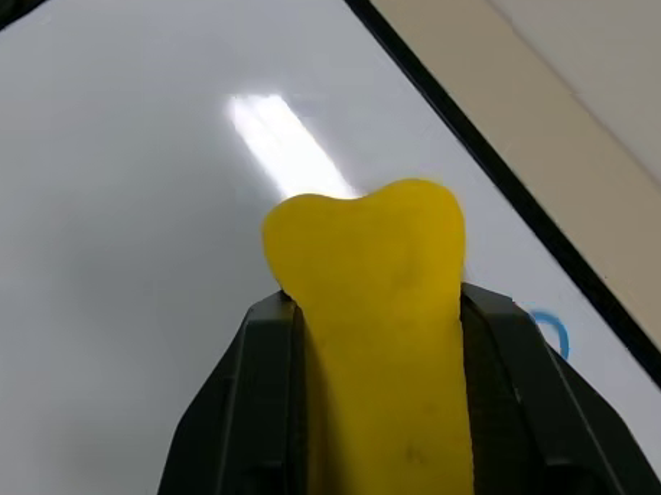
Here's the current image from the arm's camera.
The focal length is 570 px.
### Estimate the distance between the camera and pixel [315, 269]. Use mm. Digits only.
93

### In this picture, how far from the camera is pixel [410, 75]? Use mm. Digits only.
139

### Check whether the distance from the camera to pixel [364, 137] exceeds 61 mm. Yes or no?
yes

### Could you estimate how far pixel [654, 482] is from the camera? Use mm. Digits only.
62

### Let me know the depth of pixel [438, 321]. Use mm. Digits only.
90

